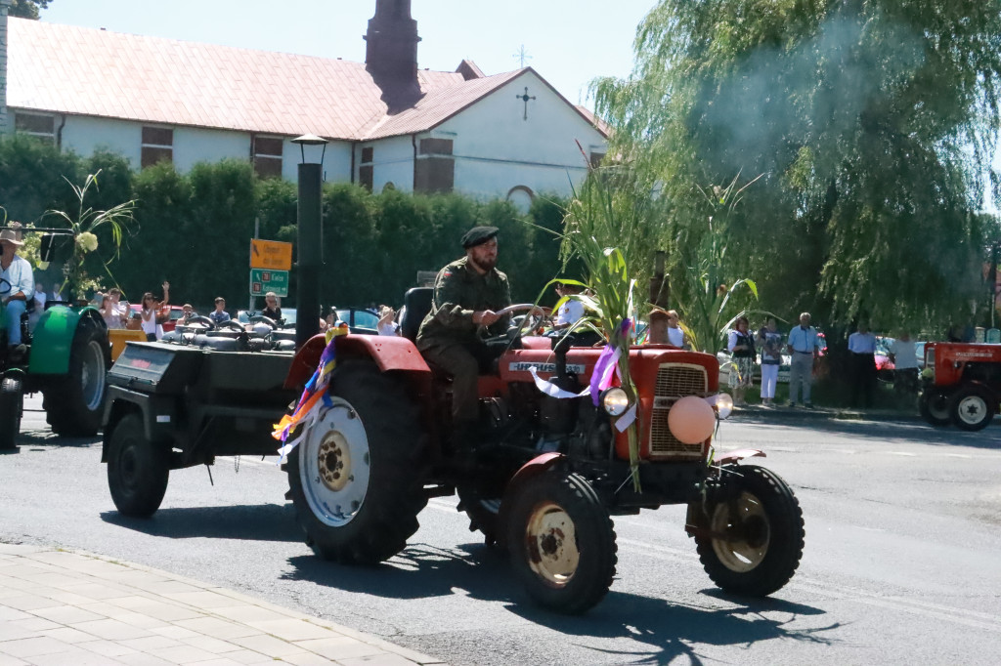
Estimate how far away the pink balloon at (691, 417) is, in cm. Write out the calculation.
Edge pixels: (667, 420), (716, 420)
True span ~ 24.8 cm
Apparent span = 716 - 667 = 49 px
Focal length ~ 1420 px
Depth = focal length * true span / apparent span = 1420 * 24.8 / 49 = 718.7 cm
